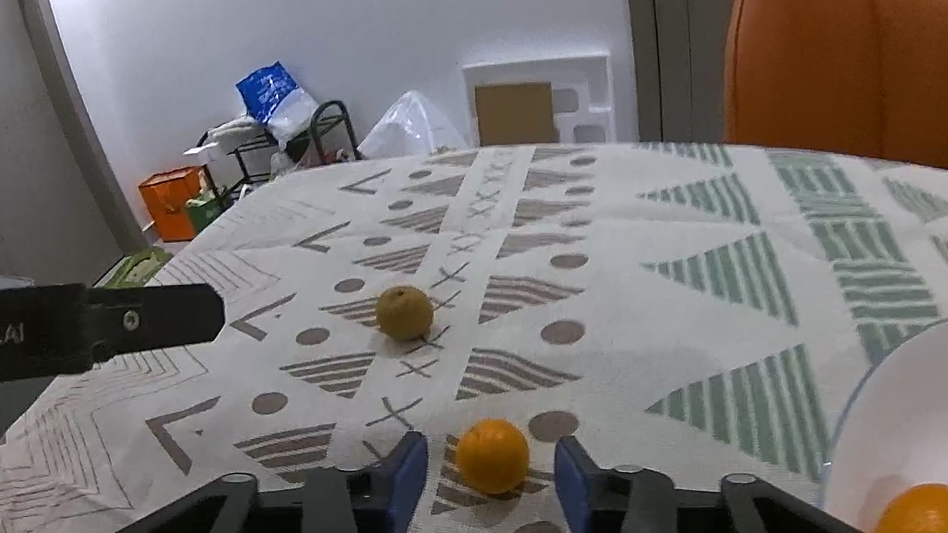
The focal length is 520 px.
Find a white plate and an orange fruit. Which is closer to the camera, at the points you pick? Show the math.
White plate: at (920, 399), depth ≈ 13.0 cm
Orange fruit: at (492, 456), depth ≈ 16.6 cm
Depths: 13.0 < 16.6
Closer: white plate
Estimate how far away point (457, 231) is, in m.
0.311
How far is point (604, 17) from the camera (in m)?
1.294
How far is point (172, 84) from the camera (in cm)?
177.1
